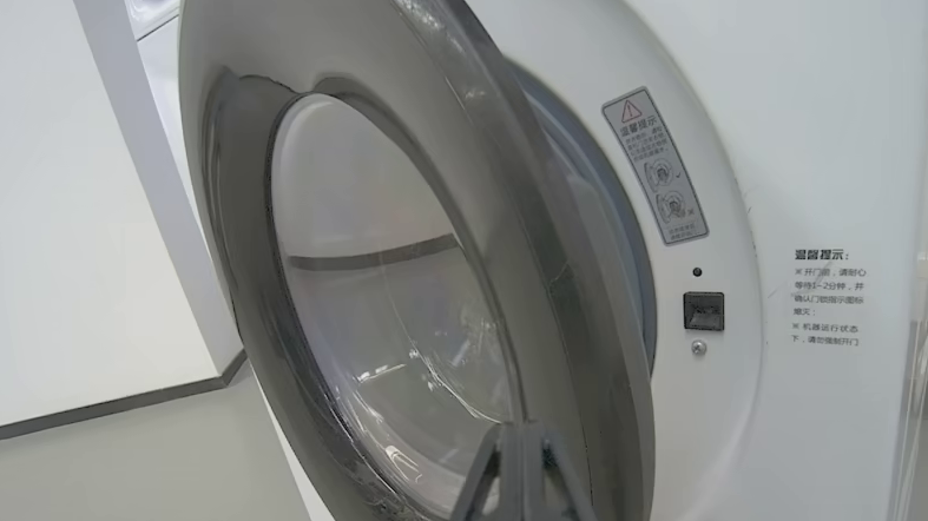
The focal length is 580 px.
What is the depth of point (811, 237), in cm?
27.2
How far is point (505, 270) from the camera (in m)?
0.22
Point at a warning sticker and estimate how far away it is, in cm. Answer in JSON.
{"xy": [656, 167], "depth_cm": 31.6}
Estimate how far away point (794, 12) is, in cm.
24.3
